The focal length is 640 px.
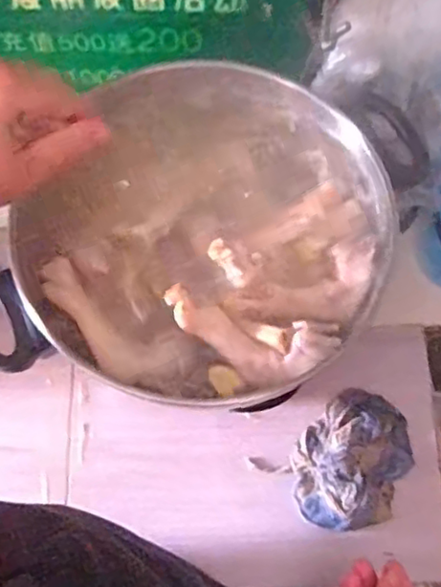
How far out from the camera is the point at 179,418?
66.6 cm

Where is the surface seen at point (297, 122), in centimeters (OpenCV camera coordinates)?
(7.3, -15.6, 62.4)

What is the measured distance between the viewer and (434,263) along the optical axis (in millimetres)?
733

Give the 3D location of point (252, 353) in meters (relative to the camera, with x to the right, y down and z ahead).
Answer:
(0.027, 0.052, 0.540)

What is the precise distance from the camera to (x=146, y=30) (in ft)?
2.160

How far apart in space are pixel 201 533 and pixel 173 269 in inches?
10.59

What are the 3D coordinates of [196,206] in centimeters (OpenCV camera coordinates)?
(-2.1, -7.5, 59.8)

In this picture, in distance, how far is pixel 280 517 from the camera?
0.617m

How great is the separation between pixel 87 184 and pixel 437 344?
0.566m

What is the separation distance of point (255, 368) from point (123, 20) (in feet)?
1.174

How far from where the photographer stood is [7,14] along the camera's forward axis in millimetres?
644

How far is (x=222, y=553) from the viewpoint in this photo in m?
0.616

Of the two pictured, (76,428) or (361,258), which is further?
(76,428)

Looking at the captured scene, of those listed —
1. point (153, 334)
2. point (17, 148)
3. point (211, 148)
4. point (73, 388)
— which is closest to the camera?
point (17, 148)

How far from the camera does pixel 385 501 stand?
2.049 ft

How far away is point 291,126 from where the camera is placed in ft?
2.047

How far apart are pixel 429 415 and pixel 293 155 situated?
0.308 m

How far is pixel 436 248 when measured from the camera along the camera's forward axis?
2.408 feet

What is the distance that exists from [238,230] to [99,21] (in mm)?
245

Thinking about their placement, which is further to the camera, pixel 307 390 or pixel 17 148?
pixel 307 390

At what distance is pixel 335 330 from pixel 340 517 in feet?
0.628

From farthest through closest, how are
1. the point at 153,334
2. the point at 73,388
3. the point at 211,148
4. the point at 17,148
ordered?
the point at 73,388 → the point at 211,148 → the point at 153,334 → the point at 17,148

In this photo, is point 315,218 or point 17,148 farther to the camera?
point 315,218
